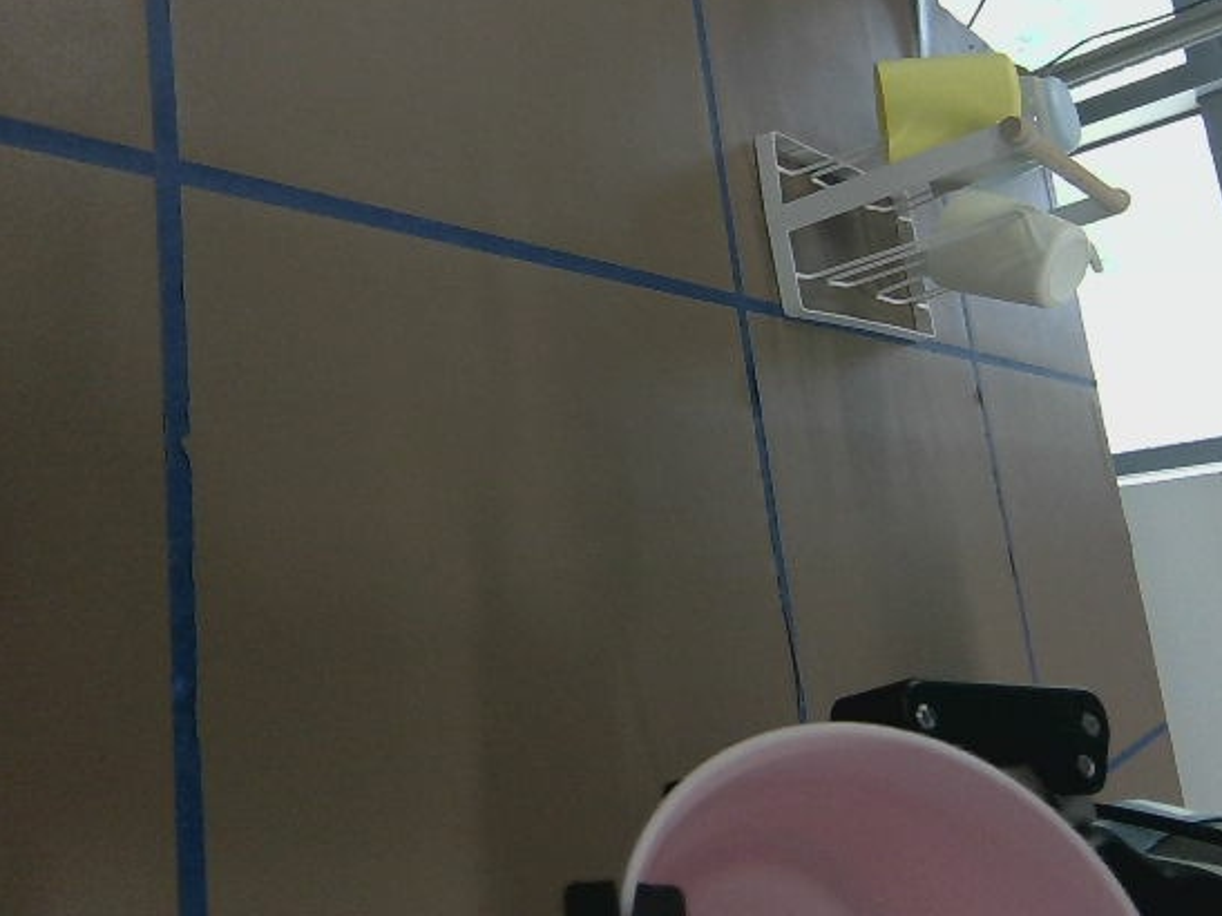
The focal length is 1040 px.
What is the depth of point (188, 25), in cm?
40.3
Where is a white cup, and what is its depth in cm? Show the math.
Location: (999, 246)
Edges: (940, 230), (1082, 278)
Apparent size = √((1082 - 940)² + (278 - 230)²) = 150 px
True size ≈ 9.5 cm
Depth = focal length · true size / apparent size = 1040 · 9.5 / 150 = 65.9 cm
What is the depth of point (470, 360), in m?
0.479
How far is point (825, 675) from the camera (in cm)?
65.5
